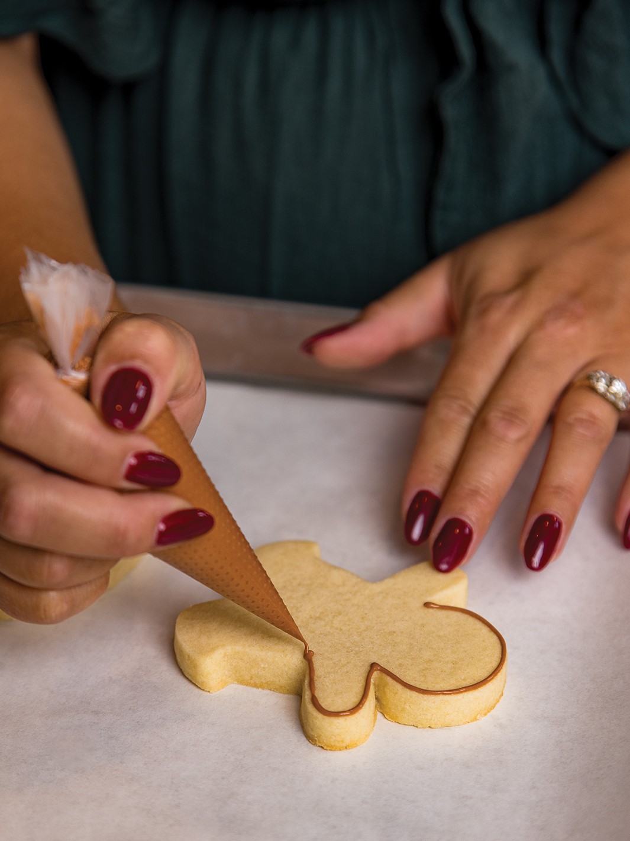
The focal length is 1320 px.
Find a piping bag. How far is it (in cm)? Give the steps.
Pixel: (73, 350)
Endpoints: (29, 253), (305, 649)
Apparent size = √((305 − 29)² + (649 − 253)²) = 483 px
Actual size ≈ 13.0 cm
Depth = focal length × actual size ÷ apparent size = 1320 × 13.0 ÷ 483 = 35.5 cm
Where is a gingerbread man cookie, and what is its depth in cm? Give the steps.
Pixel: (352, 647)
Endpoints: (175, 629), (503, 662)
Apparent size = √((503 − 175)² + (662 − 629)²) = 330 px
Actual size ≈ 9.8 cm
Depth = focal length × actual size ÷ apparent size = 1320 × 9.8 ÷ 330 = 39.2 cm
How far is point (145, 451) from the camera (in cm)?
34.4
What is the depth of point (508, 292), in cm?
50.0
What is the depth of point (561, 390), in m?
0.474
